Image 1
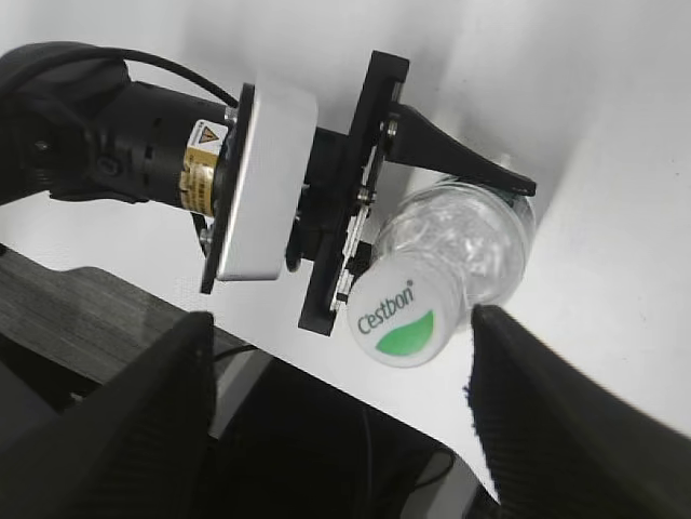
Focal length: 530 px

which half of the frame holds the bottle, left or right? right
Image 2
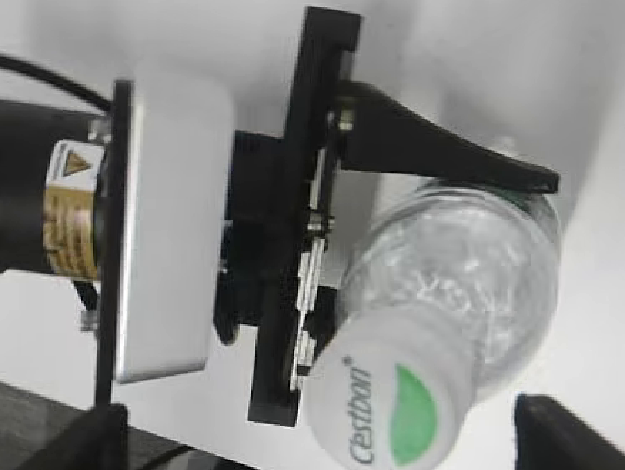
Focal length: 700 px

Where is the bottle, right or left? right
